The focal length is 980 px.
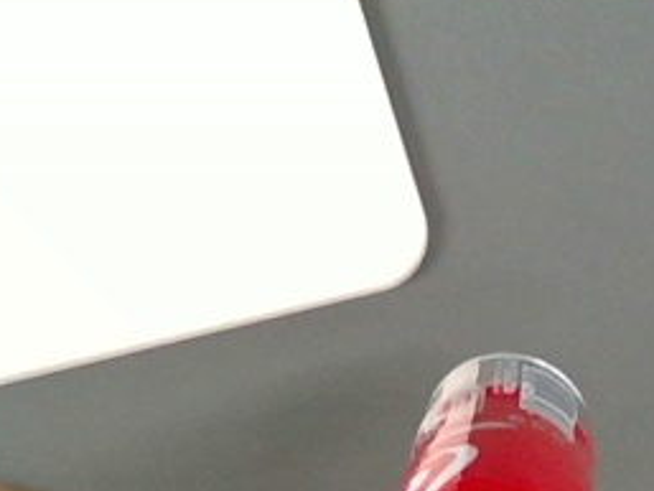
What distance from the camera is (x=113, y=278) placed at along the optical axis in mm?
578

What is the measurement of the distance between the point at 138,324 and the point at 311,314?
10.0 cm

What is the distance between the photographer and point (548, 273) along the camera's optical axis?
518mm

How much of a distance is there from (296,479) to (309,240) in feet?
0.488

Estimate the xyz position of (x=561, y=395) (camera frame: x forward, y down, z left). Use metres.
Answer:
(0.274, 0.043, -0.067)

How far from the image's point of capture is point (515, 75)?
49.7 centimetres

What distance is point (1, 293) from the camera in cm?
59.7

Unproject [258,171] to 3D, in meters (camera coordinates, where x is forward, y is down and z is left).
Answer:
(0.541, -0.037, 0.034)

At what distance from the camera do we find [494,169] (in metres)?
0.512

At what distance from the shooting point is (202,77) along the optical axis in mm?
536

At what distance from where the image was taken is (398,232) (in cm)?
52.9

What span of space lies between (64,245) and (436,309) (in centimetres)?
20.7

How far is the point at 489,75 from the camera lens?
500 millimetres

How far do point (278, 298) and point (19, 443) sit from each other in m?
0.197

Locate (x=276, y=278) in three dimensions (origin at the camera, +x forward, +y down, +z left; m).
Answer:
(0.554, 0.019, 0.026)

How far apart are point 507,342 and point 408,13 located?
0.582 ft

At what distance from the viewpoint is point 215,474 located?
600mm
